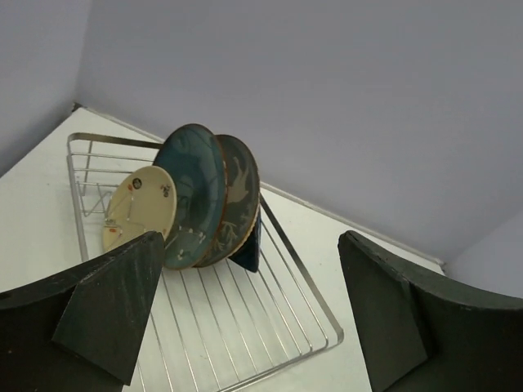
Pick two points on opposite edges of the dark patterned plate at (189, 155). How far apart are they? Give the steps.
Actual size: about 19.8 cm
Edge pixels: (184, 125), (200, 260)
Size in pixels = sqrt((200 - 184)^2 + (260 - 125)^2) = 136 px
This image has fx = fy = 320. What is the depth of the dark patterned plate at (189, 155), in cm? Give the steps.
Distance = focal length * actual size / size in pixels = 320 * 19.8 / 136 = 46.6 cm
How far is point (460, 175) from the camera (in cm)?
84.1
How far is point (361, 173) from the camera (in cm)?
83.9
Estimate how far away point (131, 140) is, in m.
0.511
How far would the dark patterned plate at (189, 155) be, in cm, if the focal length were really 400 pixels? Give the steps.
Distance = focal length * actual size / size in pixels = 400 * 19.8 / 136 = 58.2 cm
